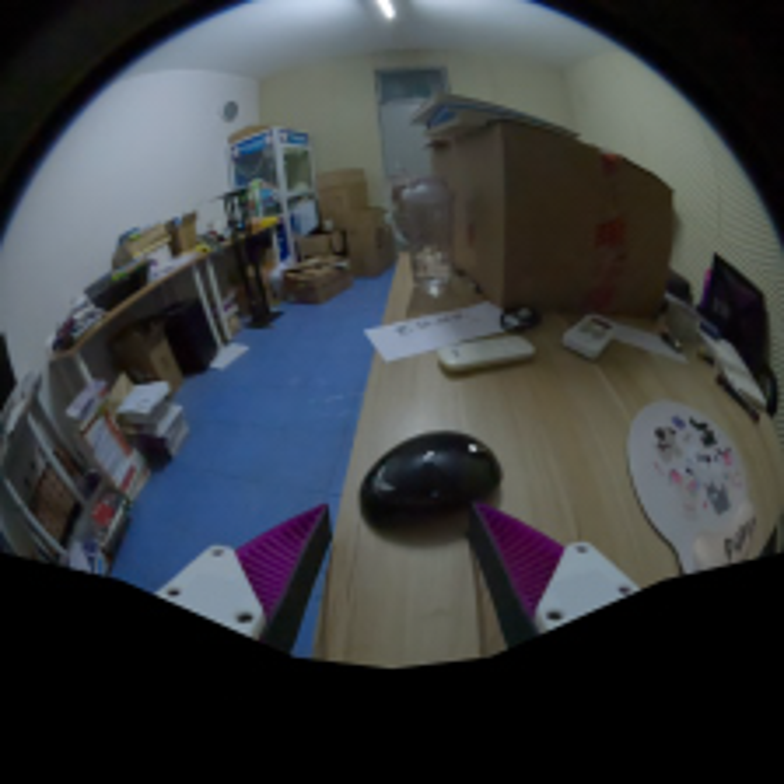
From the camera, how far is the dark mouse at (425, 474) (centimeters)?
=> 20.1 centimeters
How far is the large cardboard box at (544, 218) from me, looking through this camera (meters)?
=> 0.356 meters
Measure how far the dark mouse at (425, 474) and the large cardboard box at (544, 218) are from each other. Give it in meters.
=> 0.400 meters
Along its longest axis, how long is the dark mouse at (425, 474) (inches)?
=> 3.9 inches
